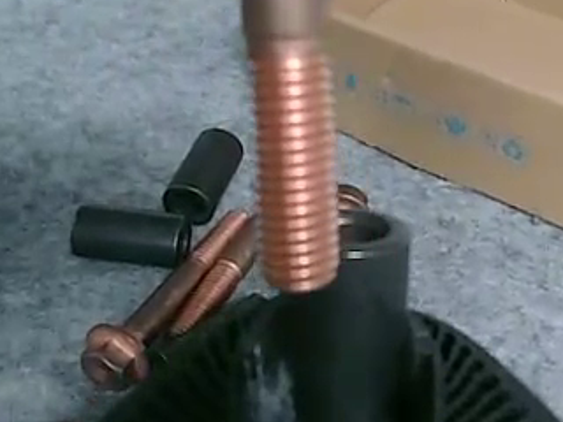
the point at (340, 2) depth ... 356 mm
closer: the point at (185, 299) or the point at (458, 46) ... the point at (185, 299)
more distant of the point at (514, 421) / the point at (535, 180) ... the point at (535, 180)
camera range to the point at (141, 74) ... 344 mm
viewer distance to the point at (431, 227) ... 279 mm
